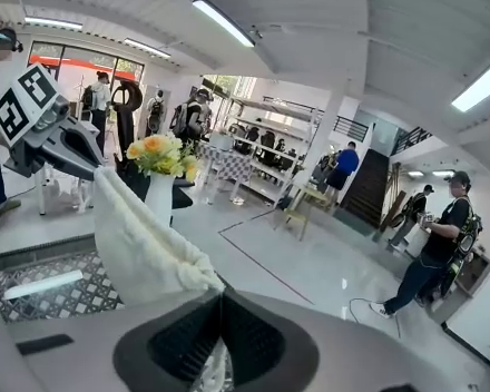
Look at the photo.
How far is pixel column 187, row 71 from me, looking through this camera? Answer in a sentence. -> The z-distance from the camera to pixel column 187, row 71 is 460.5 centimeters.
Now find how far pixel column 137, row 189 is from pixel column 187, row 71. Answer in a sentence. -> distance from pixel column 187, row 71 to pixel column 137, row 189 is roughly 548.0 centimeters
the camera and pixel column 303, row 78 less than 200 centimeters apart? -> No.
